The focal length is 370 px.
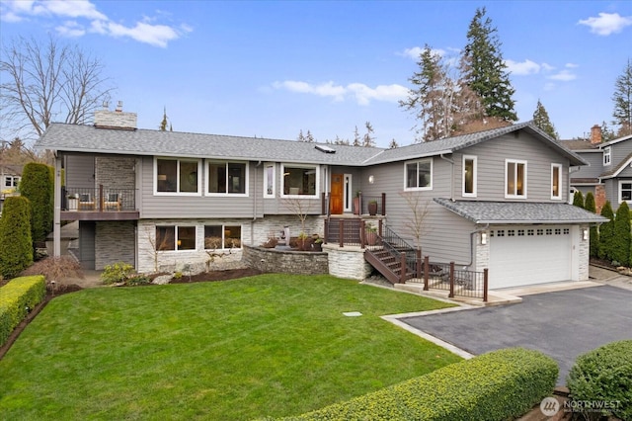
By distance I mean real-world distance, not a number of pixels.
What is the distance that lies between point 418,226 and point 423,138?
22.6m

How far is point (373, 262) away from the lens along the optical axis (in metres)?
13.8

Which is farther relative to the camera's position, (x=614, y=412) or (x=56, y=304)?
(x=56, y=304)

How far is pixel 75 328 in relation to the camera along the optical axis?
835 cm

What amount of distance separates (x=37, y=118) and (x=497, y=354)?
31.3 meters

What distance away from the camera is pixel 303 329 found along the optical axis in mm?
8203

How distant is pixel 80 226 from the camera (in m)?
15.3

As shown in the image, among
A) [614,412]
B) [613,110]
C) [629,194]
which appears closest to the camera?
[614,412]

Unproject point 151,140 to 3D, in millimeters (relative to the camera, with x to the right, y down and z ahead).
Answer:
(-6808, -2882, 15383)

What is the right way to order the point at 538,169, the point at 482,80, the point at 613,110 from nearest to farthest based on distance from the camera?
1. the point at 538,169
2. the point at 482,80
3. the point at 613,110

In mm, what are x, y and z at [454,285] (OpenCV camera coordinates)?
(4808, 2584, 12875)

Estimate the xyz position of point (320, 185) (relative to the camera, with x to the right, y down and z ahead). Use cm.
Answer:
(21, -118, 1747)

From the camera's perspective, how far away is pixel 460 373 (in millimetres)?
4672

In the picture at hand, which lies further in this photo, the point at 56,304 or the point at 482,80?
the point at 482,80

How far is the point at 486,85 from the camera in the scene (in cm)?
3625

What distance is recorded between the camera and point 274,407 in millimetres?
5008

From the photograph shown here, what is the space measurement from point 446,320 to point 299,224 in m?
9.30

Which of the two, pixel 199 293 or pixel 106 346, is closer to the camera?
pixel 106 346

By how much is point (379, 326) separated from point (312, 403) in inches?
148

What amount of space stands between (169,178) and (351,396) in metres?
12.1

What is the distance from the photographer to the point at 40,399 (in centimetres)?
527

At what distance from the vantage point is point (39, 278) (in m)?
10.6

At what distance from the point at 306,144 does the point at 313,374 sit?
15.2m
